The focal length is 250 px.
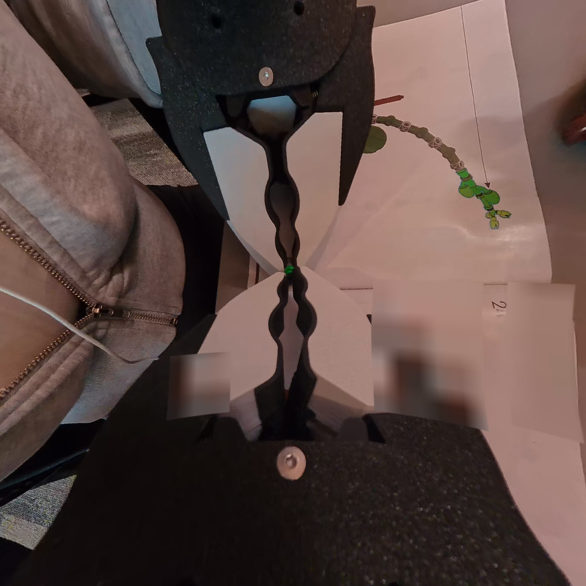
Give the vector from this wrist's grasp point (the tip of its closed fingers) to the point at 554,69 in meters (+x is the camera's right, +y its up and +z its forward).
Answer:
(0.161, 0.126, 0.007)

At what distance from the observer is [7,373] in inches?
5.30

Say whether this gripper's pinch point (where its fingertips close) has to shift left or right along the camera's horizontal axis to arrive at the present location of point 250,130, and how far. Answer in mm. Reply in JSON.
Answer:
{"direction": "left", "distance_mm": 22}

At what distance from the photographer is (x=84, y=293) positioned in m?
0.165

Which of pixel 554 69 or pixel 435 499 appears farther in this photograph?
pixel 554 69

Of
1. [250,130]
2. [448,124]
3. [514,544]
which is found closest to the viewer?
[514,544]

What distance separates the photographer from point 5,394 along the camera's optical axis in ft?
0.436

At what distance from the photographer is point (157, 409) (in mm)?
62

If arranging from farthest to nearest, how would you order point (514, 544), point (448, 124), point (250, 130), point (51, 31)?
1. point (51, 31)
2. point (448, 124)
3. point (250, 130)
4. point (514, 544)

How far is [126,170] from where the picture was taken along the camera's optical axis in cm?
20.1

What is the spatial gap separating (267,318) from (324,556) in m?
0.064

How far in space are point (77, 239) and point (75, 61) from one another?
0.591 feet

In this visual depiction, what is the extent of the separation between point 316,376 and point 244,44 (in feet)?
0.406

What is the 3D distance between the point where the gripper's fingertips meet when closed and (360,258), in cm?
4.9

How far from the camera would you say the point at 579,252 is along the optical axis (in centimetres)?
13.2

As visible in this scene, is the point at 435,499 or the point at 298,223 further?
the point at 298,223

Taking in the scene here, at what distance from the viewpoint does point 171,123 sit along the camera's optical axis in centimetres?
10.9

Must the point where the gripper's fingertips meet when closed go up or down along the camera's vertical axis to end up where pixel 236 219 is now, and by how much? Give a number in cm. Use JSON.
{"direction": "up", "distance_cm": 2.9}

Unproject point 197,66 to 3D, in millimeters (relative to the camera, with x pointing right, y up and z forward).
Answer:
(-38, 89, 97)

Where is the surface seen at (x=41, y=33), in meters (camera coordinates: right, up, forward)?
(-0.194, 0.200, 0.190)

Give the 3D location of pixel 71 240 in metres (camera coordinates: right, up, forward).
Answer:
(-0.132, 0.031, 0.147)

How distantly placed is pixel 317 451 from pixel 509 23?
0.896 feet

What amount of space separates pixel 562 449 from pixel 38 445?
31.5 cm

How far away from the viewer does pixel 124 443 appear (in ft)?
0.183

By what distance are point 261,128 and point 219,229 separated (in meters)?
0.216

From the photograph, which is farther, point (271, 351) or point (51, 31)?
point (51, 31)

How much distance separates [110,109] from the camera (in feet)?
4.023
